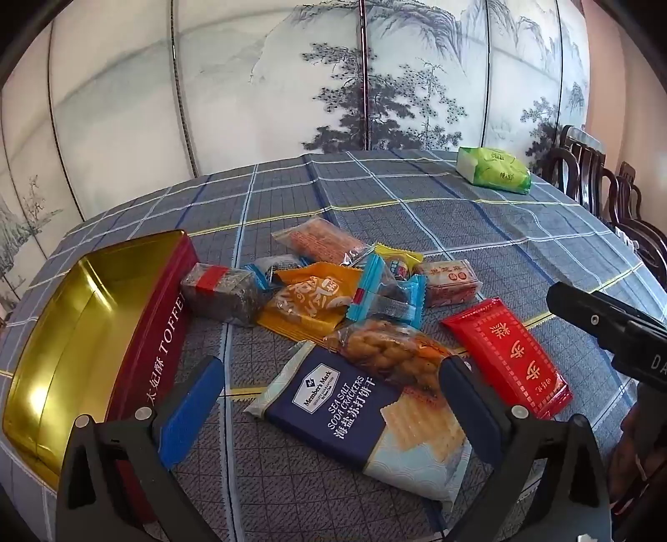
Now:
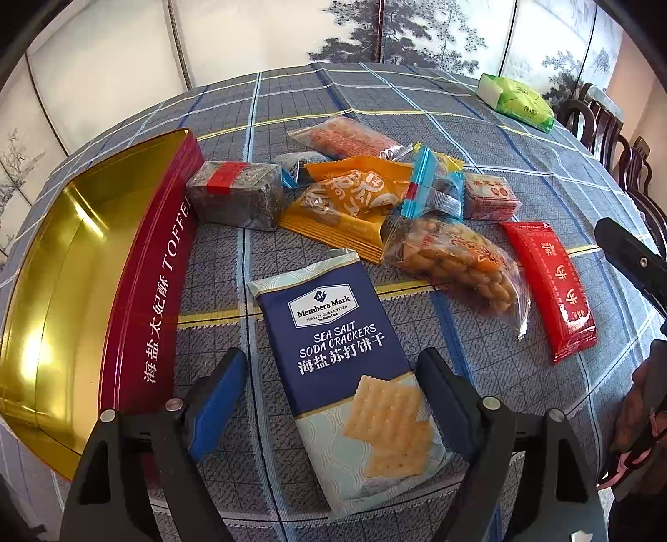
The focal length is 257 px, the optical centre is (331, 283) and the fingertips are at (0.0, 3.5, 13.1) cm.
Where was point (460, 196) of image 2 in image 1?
[412, 292]
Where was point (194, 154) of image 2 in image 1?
[189, 254]
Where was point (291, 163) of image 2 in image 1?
[266, 267]
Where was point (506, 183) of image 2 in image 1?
[467, 265]
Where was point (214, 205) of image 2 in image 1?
[203, 302]
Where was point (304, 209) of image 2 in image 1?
[274, 310]
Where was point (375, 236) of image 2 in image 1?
[329, 334]
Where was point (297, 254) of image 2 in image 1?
[269, 348]
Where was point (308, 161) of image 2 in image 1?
[279, 267]
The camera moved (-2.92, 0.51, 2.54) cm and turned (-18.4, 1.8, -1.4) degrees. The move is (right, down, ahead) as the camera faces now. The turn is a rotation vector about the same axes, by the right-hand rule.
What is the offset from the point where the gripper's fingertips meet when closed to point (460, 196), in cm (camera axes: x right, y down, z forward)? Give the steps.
In image 1: (412, 292)
Lens distortion: too large to triangulate
Depth: about 14.0 cm
Right of the camera: about 8.1 cm
Down from the camera: about -5.5 cm
Offset = (right, down, depth) - fingertips = (8.1, -5.5, 14.0) - (0.0, 3.5, 13.1) = (8.1, -9.0, 0.9) cm
Would closing now pinch that exact spot? no
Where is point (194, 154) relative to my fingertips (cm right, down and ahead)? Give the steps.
In image 1: (189, 254)
Lens distortion: too large to triangulate
Depth: about 15.2 cm
Right of the camera: about -10.1 cm
Down from the camera: about -9.5 cm
Offset = (right, down, depth) - fingertips = (-10.1, -9.5, 15.2) - (0.0, 3.5, 13.1) = (-10.1, -13.0, 2.1) cm
Would closing now pinch that exact spot? no
